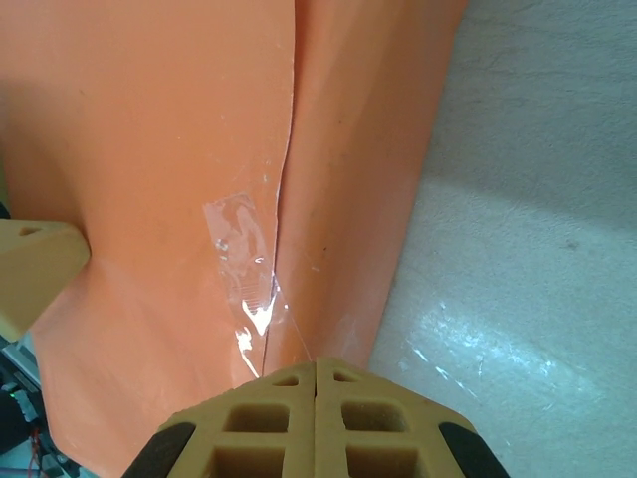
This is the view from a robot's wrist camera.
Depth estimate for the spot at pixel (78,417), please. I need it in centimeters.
18.1 centimeters.
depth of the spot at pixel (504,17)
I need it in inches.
4.4 inches.
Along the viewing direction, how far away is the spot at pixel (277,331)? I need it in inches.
3.7 inches.
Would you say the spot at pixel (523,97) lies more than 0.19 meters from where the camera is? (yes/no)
No.
